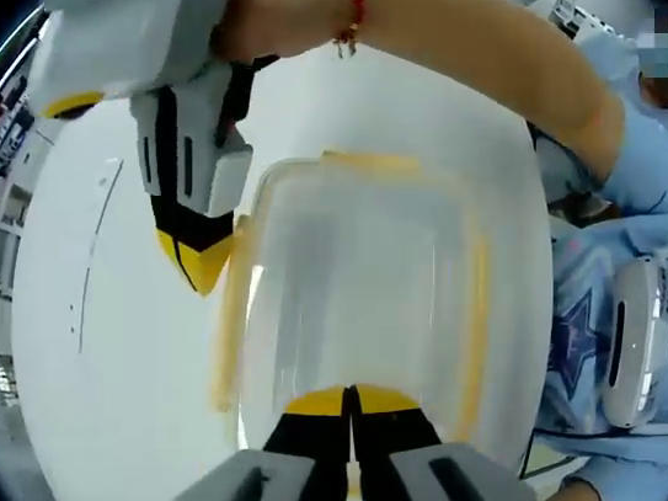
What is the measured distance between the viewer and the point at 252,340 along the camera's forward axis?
0.200 metres

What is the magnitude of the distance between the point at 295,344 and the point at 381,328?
7.0 cm

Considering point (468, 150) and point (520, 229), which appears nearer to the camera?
point (520, 229)

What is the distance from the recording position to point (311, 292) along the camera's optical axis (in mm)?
206

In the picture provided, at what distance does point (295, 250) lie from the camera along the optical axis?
21.7cm

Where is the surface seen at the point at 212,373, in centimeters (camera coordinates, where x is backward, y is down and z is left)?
(-19.4, 10.7, 11.0)

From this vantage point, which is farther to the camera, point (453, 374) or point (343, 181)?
point (343, 181)

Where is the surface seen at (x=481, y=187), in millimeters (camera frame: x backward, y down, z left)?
(-219, -63, -143)

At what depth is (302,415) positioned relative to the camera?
0.074 m

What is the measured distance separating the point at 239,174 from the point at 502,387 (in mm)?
249

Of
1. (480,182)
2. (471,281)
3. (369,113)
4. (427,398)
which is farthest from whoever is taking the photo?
(369,113)

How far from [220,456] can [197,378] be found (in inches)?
3.22

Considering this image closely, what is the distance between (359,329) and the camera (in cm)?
19.5

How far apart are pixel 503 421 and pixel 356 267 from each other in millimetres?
201

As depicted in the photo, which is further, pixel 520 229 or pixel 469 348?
pixel 520 229

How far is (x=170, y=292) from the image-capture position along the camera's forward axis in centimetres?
21.7

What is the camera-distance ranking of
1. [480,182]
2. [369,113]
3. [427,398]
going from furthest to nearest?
[369,113]
[480,182]
[427,398]

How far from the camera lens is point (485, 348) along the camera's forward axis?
18.1cm

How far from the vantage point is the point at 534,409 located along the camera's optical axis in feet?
0.514

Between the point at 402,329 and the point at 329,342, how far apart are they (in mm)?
59

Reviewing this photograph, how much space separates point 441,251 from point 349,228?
0.262 feet

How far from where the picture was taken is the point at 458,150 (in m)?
0.232

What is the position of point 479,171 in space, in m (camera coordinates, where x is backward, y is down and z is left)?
(-0.224, -0.081, -0.145)
